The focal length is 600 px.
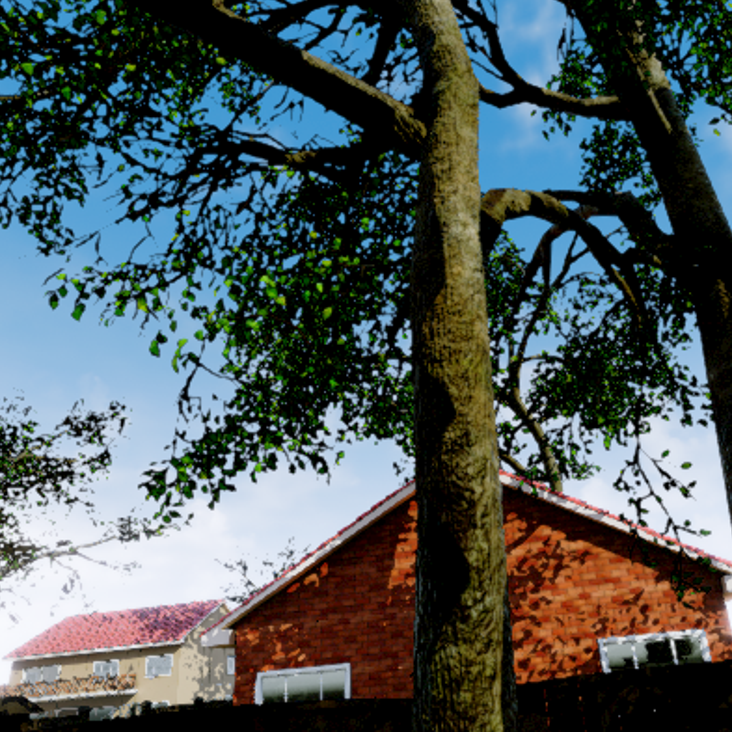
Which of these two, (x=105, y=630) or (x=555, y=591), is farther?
(x=105, y=630)

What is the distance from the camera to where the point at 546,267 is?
14.4 metres

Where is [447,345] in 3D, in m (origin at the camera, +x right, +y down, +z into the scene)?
(0.39, -0.09, 2.74)

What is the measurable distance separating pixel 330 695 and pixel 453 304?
1117cm

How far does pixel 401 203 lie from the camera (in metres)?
11.6

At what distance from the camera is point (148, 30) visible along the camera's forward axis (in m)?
6.49

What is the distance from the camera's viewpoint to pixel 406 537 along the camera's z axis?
12561mm

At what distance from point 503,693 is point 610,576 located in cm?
1033

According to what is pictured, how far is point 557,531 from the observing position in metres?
11.7

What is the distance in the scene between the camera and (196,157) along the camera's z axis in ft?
16.5

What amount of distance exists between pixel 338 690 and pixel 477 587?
1096cm

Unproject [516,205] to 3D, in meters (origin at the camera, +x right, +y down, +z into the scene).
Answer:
(1.12, -1.15, 4.39)

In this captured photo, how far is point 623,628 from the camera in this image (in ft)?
34.2

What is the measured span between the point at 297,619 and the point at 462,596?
11.3m

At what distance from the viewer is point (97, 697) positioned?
4211cm

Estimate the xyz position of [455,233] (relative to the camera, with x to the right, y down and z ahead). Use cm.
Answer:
(47, -65, 306)

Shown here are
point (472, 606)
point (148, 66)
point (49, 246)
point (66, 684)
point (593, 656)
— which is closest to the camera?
point (472, 606)

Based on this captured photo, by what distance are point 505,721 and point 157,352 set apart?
25.9 feet

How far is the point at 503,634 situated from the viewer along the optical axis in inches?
86.0

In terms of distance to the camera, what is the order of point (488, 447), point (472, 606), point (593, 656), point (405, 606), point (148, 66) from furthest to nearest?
point (405, 606) > point (593, 656) > point (148, 66) > point (488, 447) > point (472, 606)

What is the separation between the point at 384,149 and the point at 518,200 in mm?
1089

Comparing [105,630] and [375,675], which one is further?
[105,630]

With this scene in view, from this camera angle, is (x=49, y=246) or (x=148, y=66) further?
(x=49, y=246)
